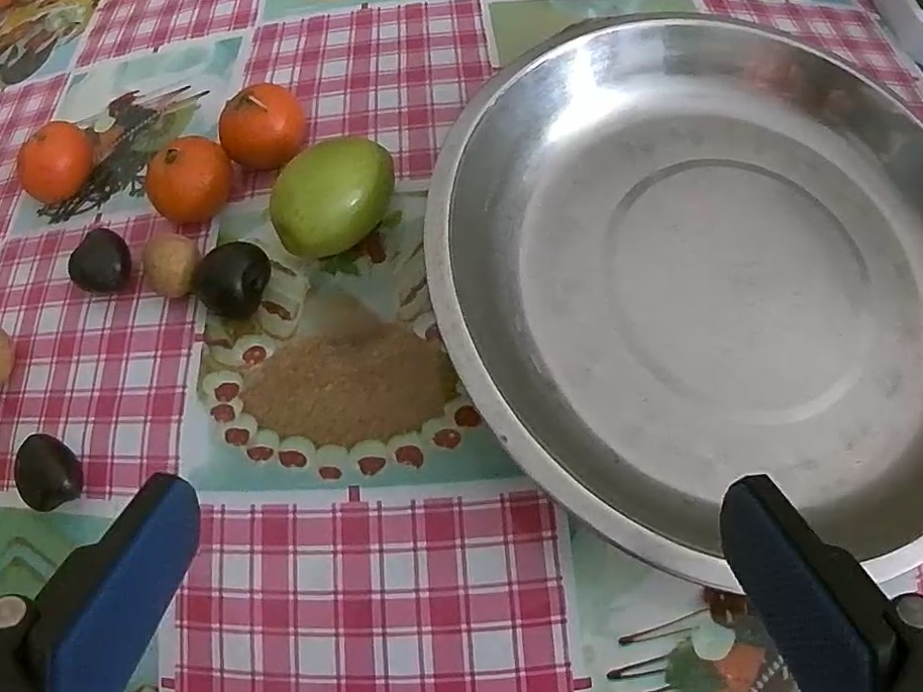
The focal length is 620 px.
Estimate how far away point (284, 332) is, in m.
0.216
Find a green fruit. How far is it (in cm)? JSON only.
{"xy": [332, 194], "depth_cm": 20.5}
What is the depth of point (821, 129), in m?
0.240
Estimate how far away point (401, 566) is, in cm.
17.5
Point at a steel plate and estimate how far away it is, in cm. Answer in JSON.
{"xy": [702, 258], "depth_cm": 22.2}
